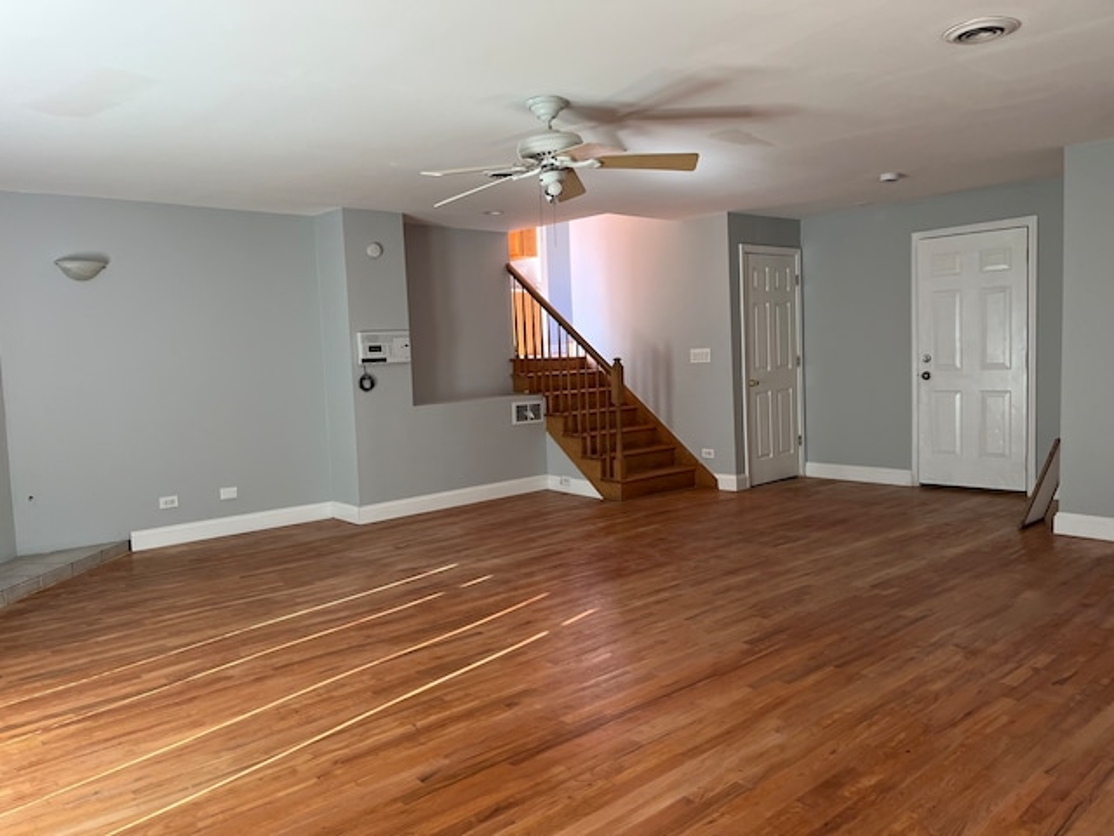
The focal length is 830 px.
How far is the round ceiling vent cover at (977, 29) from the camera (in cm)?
300.4
